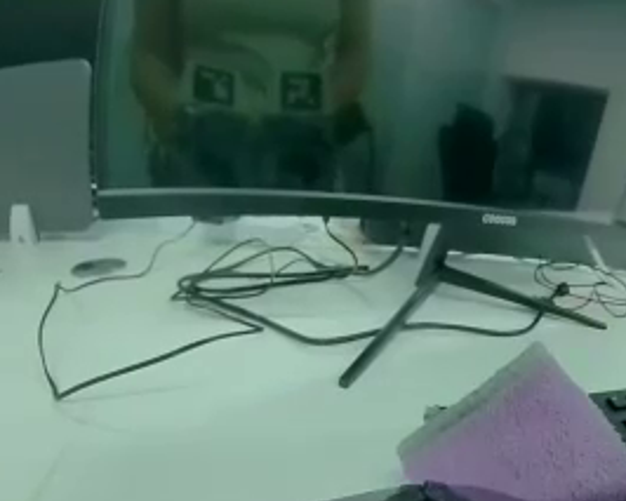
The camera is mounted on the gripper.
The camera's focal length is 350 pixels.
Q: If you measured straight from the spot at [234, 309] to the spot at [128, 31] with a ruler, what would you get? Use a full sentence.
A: Measured point to point, the spot at [234, 309] and the spot at [128, 31] are 22.8 centimetres apart.
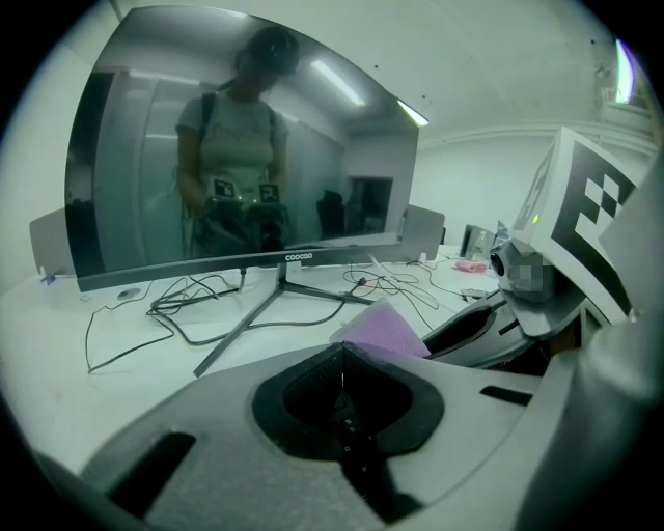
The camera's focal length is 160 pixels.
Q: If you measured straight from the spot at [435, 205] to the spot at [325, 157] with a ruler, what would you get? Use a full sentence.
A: Measured point to point, the spot at [435, 205] and the spot at [325, 157] are 354.2 centimetres apart.
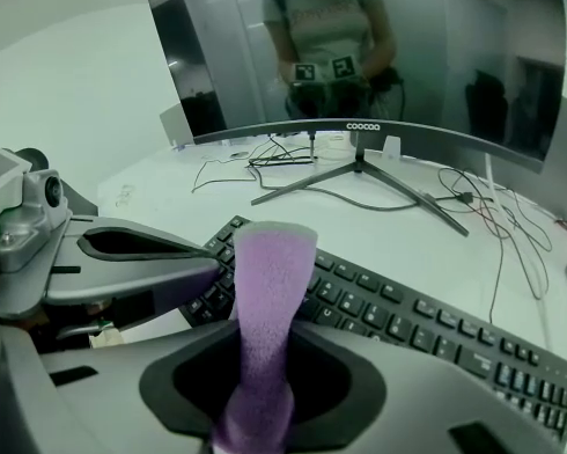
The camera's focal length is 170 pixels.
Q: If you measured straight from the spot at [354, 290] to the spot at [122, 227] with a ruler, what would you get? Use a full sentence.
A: Measured point to point, the spot at [354, 290] and the spot at [122, 227] are 17.4 centimetres apart.
